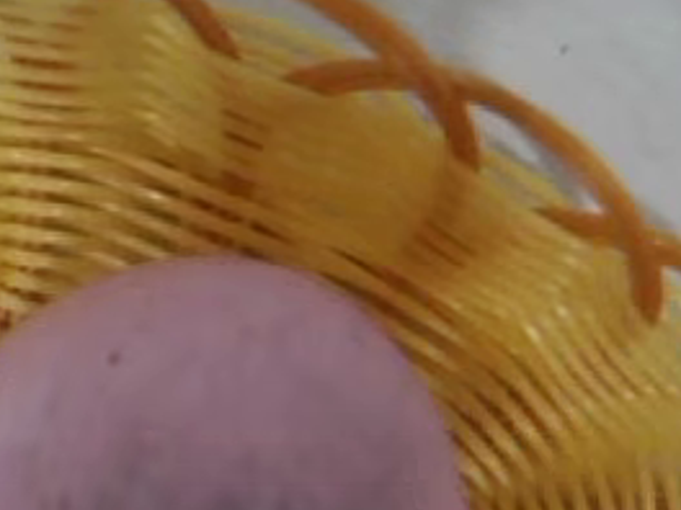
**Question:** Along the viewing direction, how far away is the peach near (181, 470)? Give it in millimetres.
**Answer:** About 119 mm

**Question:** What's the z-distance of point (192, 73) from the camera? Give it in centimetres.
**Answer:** About 15.9 cm

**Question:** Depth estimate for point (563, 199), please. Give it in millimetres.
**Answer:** About 162 mm

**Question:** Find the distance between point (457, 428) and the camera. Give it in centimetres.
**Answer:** About 18.3 cm

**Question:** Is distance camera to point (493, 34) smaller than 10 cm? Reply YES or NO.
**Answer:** NO

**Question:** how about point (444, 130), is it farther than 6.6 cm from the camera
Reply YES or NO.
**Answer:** YES

